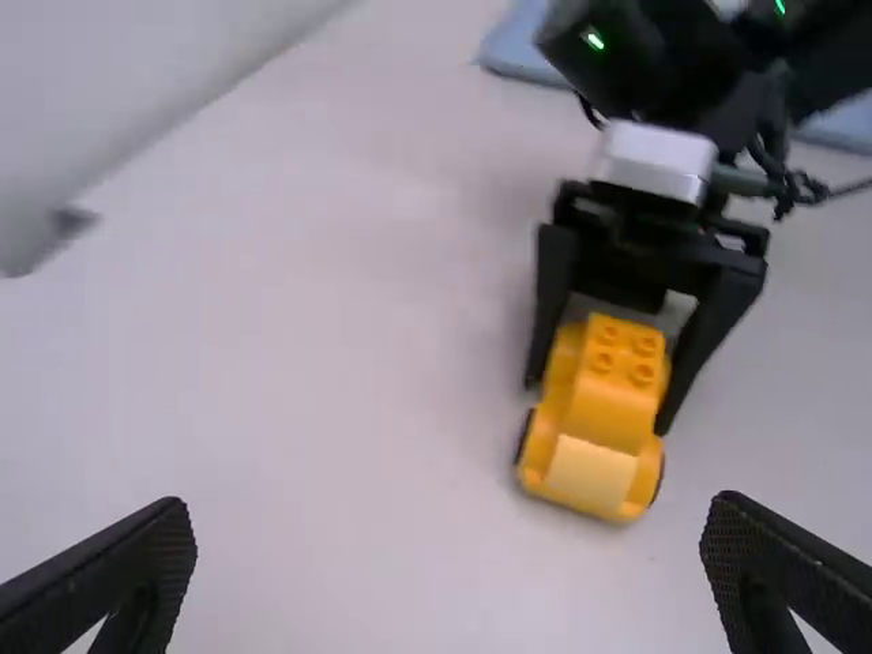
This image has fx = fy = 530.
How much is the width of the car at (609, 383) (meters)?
0.049 m
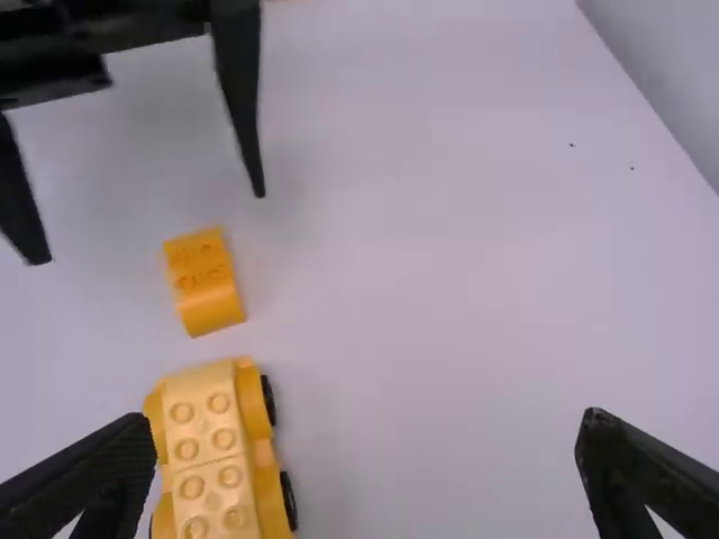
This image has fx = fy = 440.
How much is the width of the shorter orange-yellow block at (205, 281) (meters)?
0.033 m
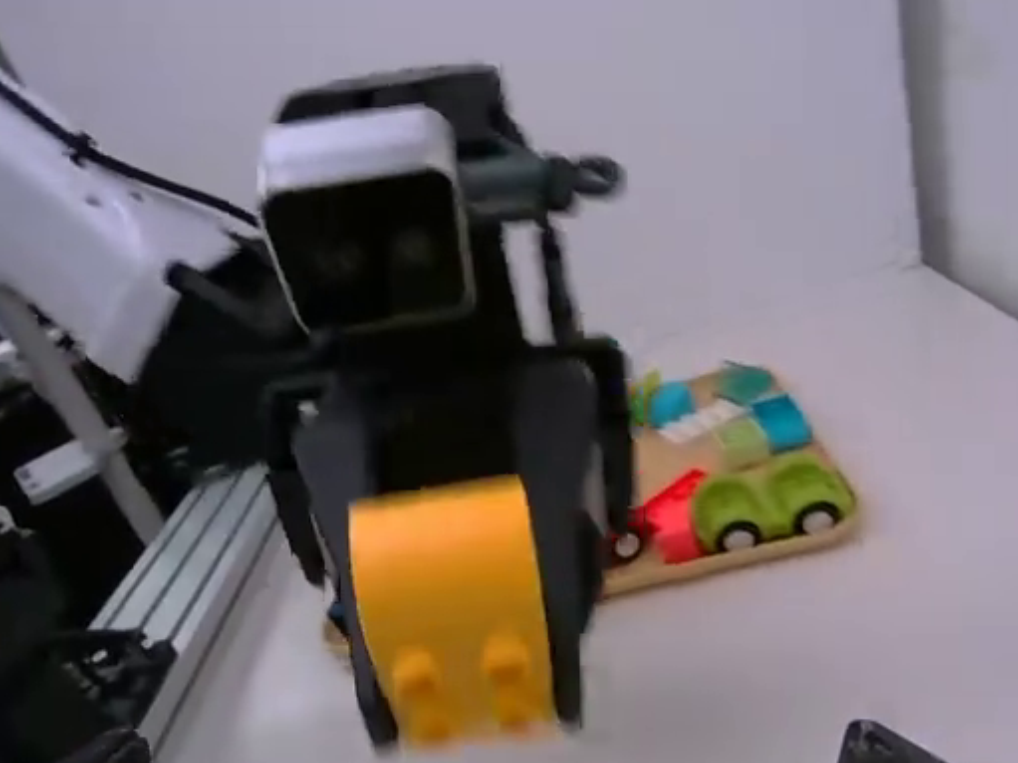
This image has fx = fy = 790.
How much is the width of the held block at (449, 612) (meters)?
0.032 m
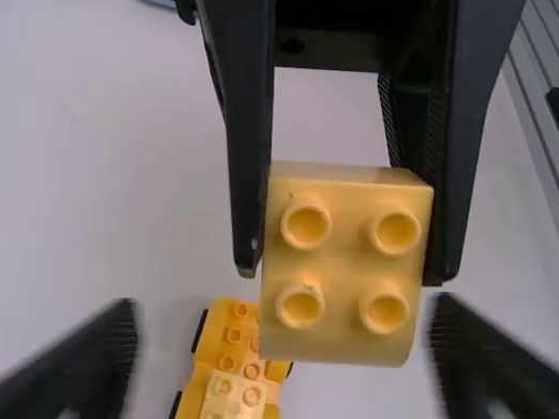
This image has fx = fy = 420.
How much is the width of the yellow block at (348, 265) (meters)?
0.032 m
